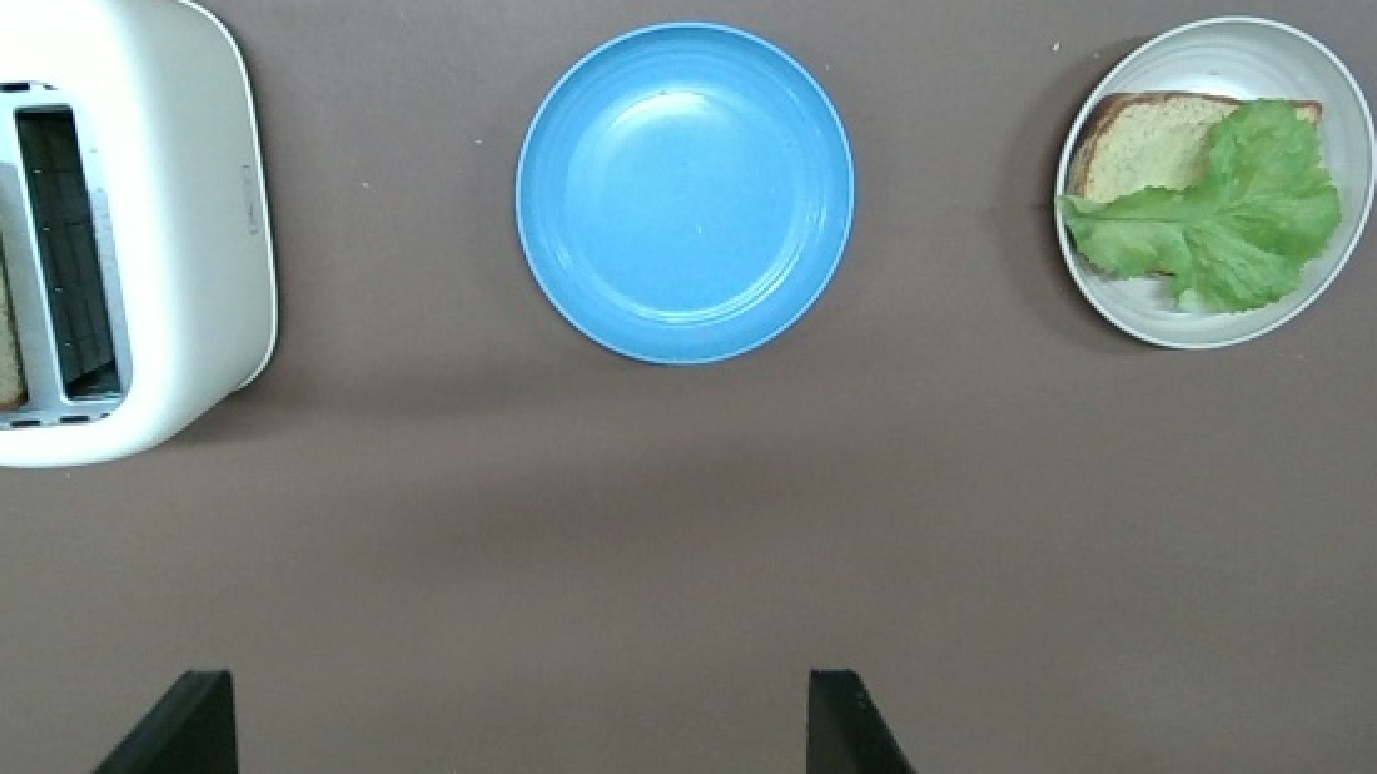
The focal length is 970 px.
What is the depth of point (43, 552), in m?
0.617
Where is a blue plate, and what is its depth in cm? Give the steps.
Location: (687, 181)
Edge pixels: (684, 23), (684, 361)
Apparent span = 361 - 23 = 338 px
Real span ≈ 19.8 cm
Distance = focal length * real span / apparent span = 970 * 19.8 / 338 = 56.8 cm
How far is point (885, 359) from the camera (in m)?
0.616
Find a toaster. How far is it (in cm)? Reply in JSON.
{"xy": [96, 88], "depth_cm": 41.1}
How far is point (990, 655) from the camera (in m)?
0.658
